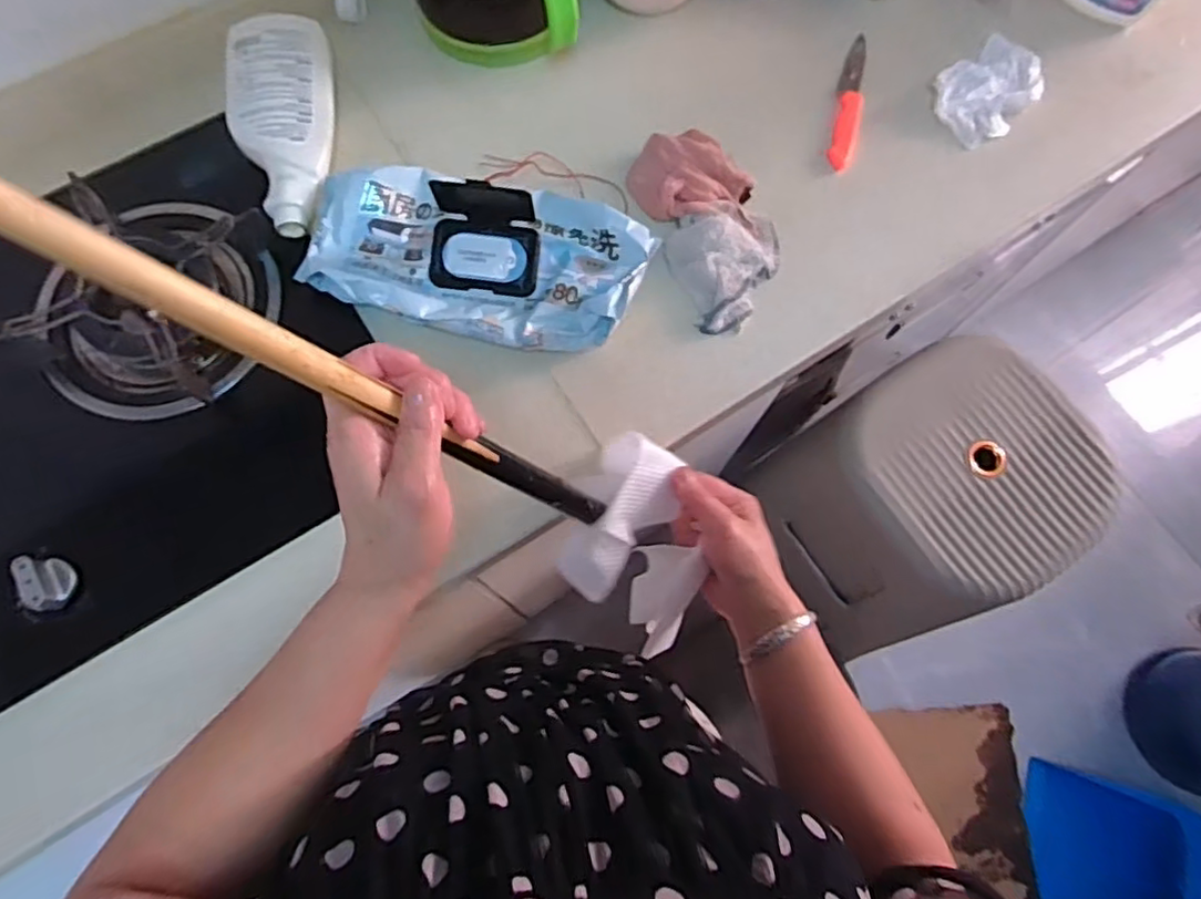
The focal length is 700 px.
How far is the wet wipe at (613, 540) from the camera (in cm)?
54.4
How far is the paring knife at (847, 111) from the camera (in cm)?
70.9
